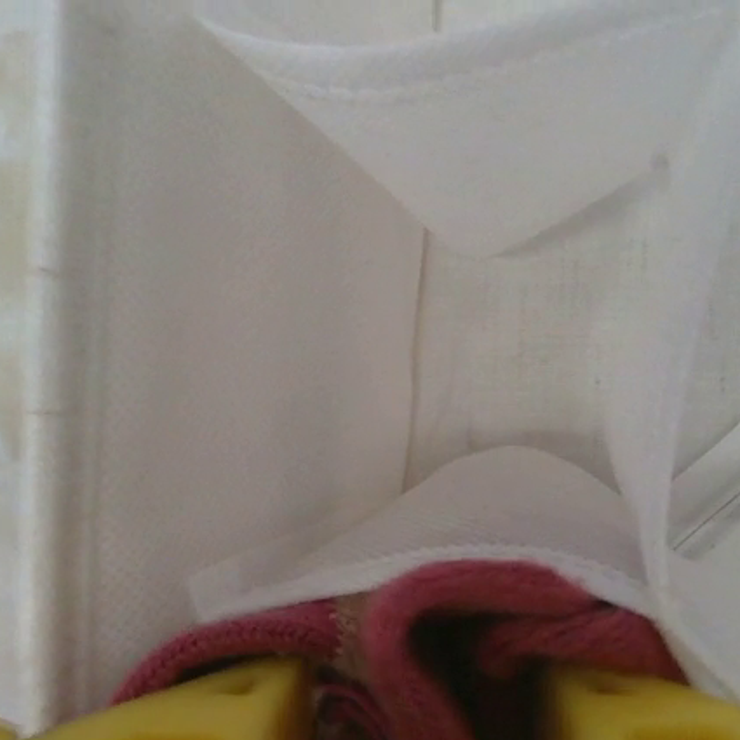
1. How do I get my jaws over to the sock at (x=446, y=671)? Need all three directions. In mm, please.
3 to the right, 6 up, 4 back
